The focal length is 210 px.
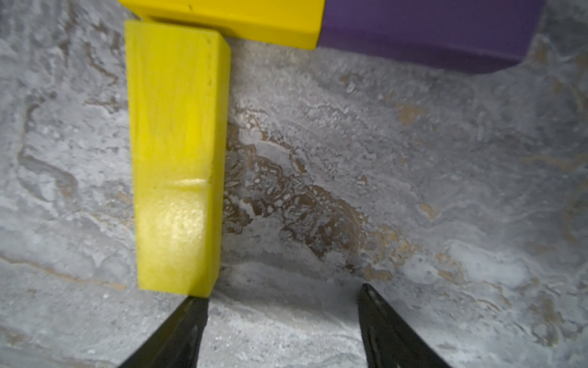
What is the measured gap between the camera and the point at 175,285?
0.08 m

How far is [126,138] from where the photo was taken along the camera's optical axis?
0.08 metres

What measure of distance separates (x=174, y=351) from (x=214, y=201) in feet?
0.15

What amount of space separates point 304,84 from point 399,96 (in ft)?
0.12

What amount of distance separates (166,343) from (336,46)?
106 mm

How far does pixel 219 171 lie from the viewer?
78 mm

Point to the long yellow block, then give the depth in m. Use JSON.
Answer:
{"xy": [176, 153], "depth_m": 0.070}

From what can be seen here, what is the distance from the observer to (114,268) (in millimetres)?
98

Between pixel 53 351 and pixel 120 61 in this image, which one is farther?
pixel 53 351

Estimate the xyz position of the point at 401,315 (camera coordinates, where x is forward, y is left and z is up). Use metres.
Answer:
(0.100, -0.057, -0.061)

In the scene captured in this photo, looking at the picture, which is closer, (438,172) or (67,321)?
(438,172)

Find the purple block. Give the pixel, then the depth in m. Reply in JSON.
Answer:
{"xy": [423, 28], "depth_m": 0.060}

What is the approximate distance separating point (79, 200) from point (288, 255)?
0.313ft

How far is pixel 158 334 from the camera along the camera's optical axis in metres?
0.07

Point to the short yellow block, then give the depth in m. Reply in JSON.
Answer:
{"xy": [229, 19], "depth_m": 0.062}

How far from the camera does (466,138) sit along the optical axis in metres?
0.08

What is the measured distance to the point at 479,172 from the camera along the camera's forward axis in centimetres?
8.4

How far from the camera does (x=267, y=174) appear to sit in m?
0.09

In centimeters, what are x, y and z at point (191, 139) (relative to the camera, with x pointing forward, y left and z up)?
(6.9, 3.1, 1.3)

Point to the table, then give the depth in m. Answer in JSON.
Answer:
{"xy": [413, 191], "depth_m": 0.086}
